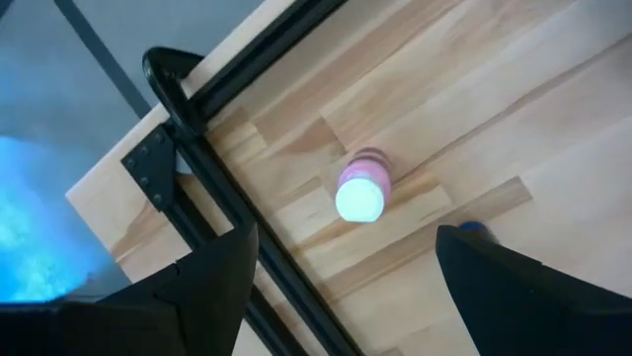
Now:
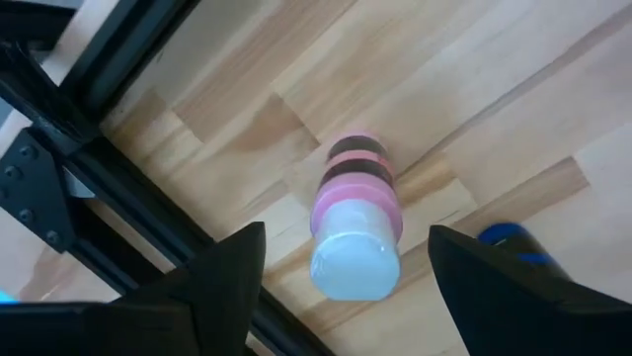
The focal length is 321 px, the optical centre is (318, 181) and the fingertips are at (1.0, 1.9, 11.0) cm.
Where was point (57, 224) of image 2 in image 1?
[163, 190]
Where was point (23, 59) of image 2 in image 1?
[173, 81]
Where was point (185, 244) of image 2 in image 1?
[245, 213]
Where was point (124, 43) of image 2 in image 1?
[235, 78]
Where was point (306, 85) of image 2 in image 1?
[343, 113]
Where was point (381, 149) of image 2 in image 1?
[387, 159]
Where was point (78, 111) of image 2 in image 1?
[197, 115]
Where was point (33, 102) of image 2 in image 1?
[174, 104]
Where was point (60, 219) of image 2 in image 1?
[166, 186]
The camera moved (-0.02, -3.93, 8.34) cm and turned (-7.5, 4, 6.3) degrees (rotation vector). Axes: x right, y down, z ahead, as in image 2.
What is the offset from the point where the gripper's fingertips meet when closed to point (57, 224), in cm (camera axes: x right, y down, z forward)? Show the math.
In image 1: (163, 190)
Lens distortion: small
Without the rotation = (163, 190) rotated by (7.5, -4, -6.3) degrees = (134, 166)
Disparity in x = 134 - 57 = 77 px
Pixels from centre = 134 - 318 = -184 px
Depth = (focal length · move right - pixels from centre · move ahead) / disparity = (321 · (-0.02) - (-184) · 8.34) / 77 = (-6.42 - (-1534.56)) / 77 = 1528.14 / 77 = 19.8 cm
Right of the camera ≈ -16.4 cm
Down from the camera ≈ 2.7 cm
From the fingertips = (right, down, depth) - fingertips = (-16.4, 2.7, 19.8) - (1.0, 1.9, 11.0) = (-17.4, 0.8, 8.8) cm
Between the fingers? no
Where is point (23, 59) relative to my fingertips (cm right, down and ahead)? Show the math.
In image 1: (173, 81)
Lens distortion: small
Without the rotation = (173, 81) rotated by (7.5, -4, -6.3) degrees = (123, 48)
Disparity in x = 123 - 23 = 100 px
Pixels from centre = 123 - 318 = -195 px
Depth = (focal length · move right - pixels from centre · move ahead) / disparity = (321 · (-0.02) - (-195) · 8.34) / 100 = (-6.42 - (-1626.3)) / 100 = 1619.88 / 100 = 16.2 cm
Right of the camera ≈ -15.1 cm
Down from the camera ≈ -6.2 cm
From the fingertips = (right, down, depth) - fingertips = (-15.1, -6.2, 16.2) - (1.0, 1.9, 11.0) = (-16.1, -8.1, 5.2) cm
Between the fingers? no
